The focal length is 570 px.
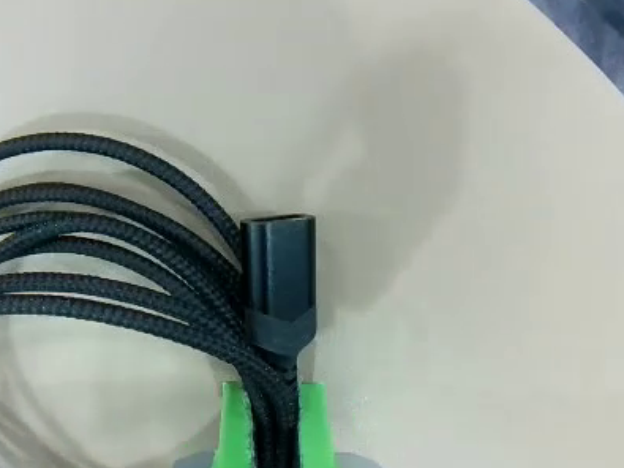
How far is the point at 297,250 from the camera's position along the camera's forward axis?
0.433 ft

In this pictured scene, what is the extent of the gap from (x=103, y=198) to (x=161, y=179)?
0.60 inches

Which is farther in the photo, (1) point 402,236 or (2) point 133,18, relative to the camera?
(1) point 402,236

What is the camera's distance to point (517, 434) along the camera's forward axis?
6.69 inches

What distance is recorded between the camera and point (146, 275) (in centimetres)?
14.0

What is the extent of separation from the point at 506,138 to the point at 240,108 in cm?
6.7

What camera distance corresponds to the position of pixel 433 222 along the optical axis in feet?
0.48

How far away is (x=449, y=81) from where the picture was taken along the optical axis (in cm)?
13.5

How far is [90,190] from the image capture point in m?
0.13

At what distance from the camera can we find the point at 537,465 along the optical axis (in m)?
0.17

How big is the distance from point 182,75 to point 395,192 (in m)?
0.06

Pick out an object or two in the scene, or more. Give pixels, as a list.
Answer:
- coiled cable [46,286]

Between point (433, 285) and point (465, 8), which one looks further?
point (433, 285)

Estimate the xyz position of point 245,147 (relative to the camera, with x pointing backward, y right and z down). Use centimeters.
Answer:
(-13.8, -1.6, -2.1)

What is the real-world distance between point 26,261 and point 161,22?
2.88 inches

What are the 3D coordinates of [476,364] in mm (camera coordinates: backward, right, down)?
(-161, 49, 37)

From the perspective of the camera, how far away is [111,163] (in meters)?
0.14
